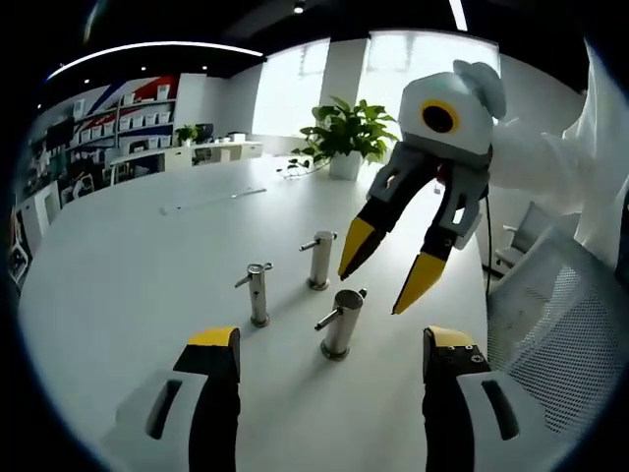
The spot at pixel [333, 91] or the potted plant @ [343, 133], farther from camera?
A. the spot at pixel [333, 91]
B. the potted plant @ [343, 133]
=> A
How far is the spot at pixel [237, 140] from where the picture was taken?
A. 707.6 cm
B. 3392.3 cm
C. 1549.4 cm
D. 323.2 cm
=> D
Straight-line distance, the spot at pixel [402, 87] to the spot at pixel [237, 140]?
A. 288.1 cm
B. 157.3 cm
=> A
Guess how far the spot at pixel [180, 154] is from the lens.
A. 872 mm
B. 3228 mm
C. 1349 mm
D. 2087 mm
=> D
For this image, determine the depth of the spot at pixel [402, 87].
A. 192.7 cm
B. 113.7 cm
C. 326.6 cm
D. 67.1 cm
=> A
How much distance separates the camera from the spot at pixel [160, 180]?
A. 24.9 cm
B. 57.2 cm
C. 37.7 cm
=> B
